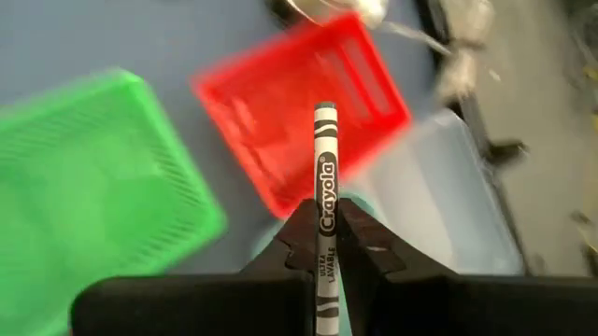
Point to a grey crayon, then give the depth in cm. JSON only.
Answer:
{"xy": [324, 177], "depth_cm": 10.4}

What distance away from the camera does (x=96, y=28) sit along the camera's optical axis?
223 millimetres

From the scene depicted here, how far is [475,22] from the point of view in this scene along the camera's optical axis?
33.2 centimetres

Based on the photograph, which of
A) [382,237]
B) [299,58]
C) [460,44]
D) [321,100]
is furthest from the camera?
[460,44]

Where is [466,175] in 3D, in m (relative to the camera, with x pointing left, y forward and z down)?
(-0.168, 0.301, 0.007)

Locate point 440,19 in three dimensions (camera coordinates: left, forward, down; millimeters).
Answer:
(-165, 348, -172)

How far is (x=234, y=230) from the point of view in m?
0.253

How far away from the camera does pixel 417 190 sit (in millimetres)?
335

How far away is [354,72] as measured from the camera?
28.0 centimetres

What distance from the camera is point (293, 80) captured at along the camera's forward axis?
283 millimetres

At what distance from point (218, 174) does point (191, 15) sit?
0.134m

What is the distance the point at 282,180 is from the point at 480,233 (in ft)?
0.729

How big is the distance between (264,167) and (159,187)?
8.5 cm

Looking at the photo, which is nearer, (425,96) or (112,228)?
(112,228)

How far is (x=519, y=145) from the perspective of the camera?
0.370 meters

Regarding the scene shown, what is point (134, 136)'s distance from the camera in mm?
227

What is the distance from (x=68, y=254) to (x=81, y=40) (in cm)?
15.2

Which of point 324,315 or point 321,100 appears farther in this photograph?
point 321,100
